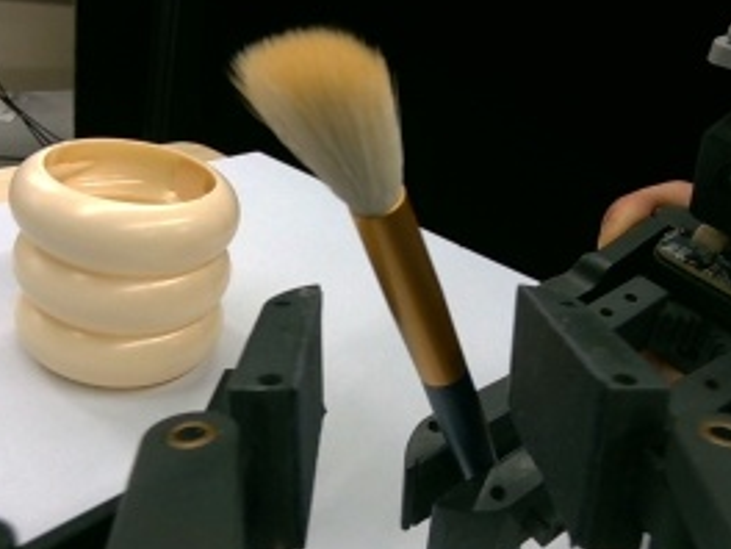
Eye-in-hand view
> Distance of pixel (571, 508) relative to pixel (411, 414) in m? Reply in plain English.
In the real scene, pixel (411, 414) and pixel (571, 508) are separated by 0.263 metres, point to point.
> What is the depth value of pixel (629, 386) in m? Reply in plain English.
Seen from the camera, pixel (629, 386) lies at a depth of 0.072 metres.
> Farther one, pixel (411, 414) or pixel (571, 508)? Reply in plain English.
Measured from the camera, the farther of pixel (411, 414) and pixel (571, 508) is pixel (411, 414).
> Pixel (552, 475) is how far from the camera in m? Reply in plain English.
Pixel (552, 475) is at a depth of 0.086 metres.
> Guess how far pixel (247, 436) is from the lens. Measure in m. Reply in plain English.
Looking through the camera, pixel (247, 436) is about 0.073 metres away.
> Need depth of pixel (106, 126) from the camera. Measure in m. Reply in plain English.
Relative to the camera, pixel (106, 126) sits at a depth of 1.453 metres.
